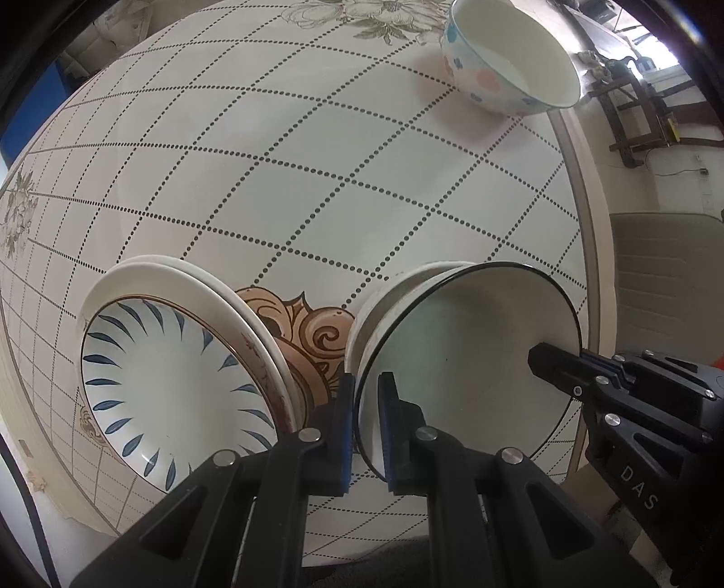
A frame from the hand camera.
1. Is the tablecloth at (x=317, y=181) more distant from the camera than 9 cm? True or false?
true
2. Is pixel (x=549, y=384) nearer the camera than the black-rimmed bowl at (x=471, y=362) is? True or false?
true
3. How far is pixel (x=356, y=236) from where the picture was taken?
About 18.4 cm.
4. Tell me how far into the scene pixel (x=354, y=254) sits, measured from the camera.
Close to 18.6 cm.
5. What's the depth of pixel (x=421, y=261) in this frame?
19.2 cm.
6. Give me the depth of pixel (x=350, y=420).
8.9 cm, roughly.
